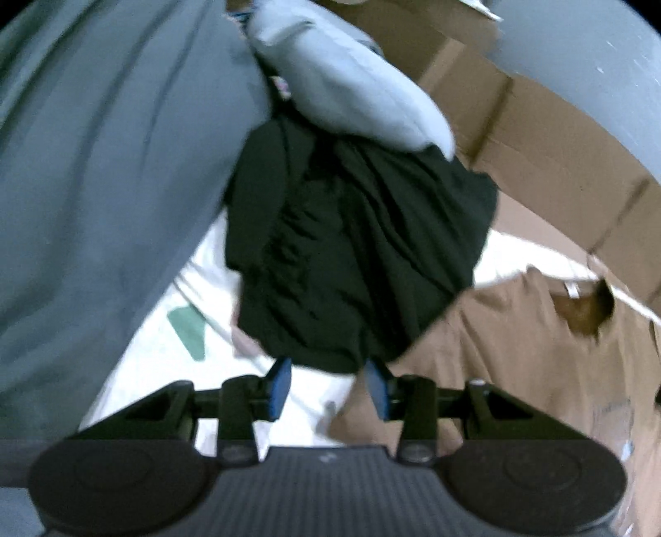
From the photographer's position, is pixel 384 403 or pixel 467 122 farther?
pixel 467 122

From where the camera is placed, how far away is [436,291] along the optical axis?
0.267 m

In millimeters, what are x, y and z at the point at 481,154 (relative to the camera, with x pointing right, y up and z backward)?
(284, 238, -476)

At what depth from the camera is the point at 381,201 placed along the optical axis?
0.840ft

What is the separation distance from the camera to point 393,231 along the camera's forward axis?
0.848 ft

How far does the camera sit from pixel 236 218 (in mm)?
240

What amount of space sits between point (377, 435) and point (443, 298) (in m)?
0.135

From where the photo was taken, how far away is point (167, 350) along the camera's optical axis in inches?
9.79

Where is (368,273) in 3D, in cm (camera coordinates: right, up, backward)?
(3.4, 0.8, -25.8)

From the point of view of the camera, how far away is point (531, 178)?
447 millimetres

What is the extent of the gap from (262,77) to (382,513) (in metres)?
0.311

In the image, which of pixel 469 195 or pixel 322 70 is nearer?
pixel 322 70

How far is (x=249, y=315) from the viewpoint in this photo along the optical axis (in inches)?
10.31

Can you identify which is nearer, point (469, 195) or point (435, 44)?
point (469, 195)

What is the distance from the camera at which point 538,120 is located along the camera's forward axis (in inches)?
14.37

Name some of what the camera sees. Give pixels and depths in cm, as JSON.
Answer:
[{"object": "grey neck pillow", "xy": [352, 91], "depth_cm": 21.6}, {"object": "crumpled black garment", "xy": [355, 256], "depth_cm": 26.1}]

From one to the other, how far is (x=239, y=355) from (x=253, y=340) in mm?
19

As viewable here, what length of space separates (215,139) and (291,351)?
187mm
